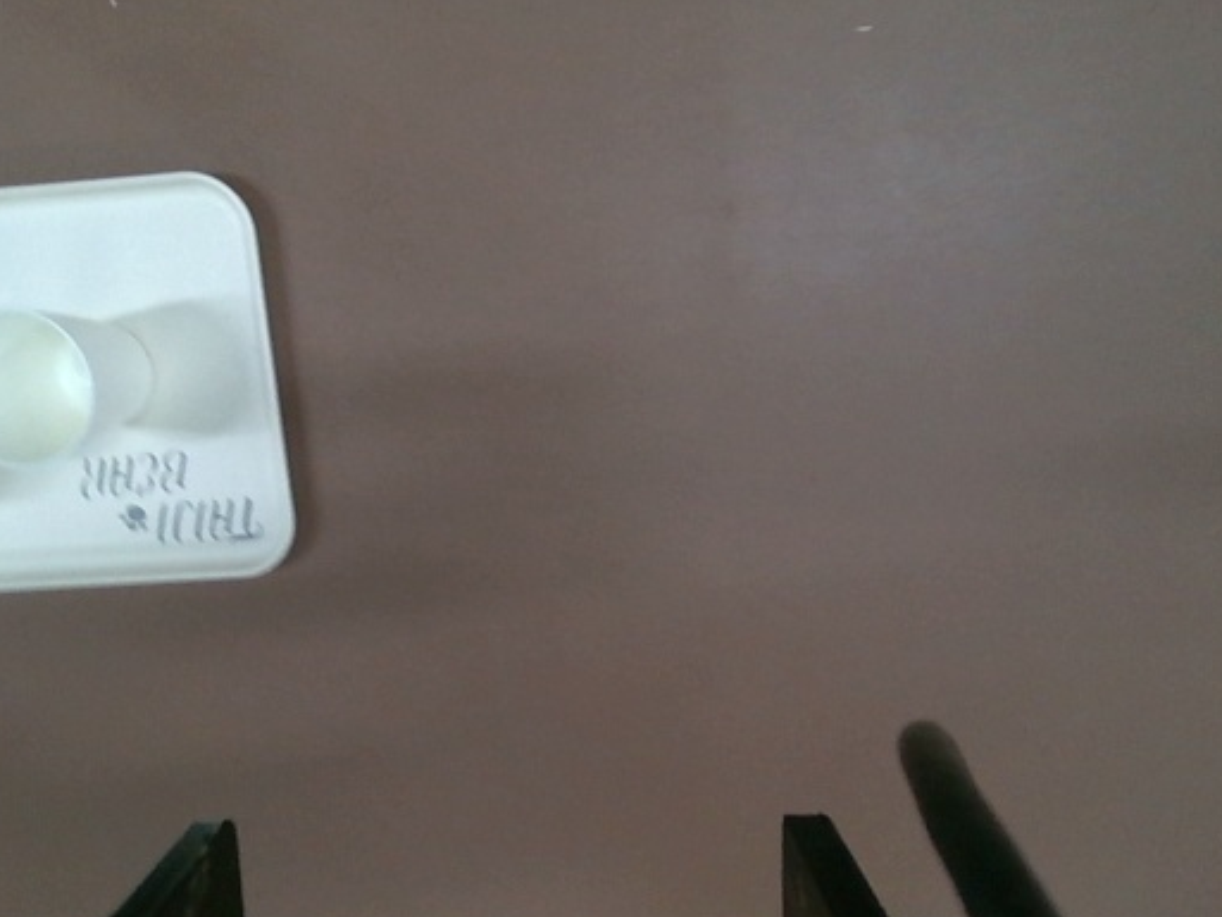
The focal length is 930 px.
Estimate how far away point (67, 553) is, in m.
0.535
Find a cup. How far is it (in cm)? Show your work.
Pixel: (17, 384)
Edges: (44, 313), (44, 460)
Span in the image = 460 - 313 = 147 px
True span ≈ 7.3 cm
Depth = focal length · true span / span in the image = 930 · 7.3 / 147 = 46.2 cm
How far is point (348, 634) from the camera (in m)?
0.540
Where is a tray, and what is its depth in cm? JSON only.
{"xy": [89, 546], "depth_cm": 53.3}
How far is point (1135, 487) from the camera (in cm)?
49.9
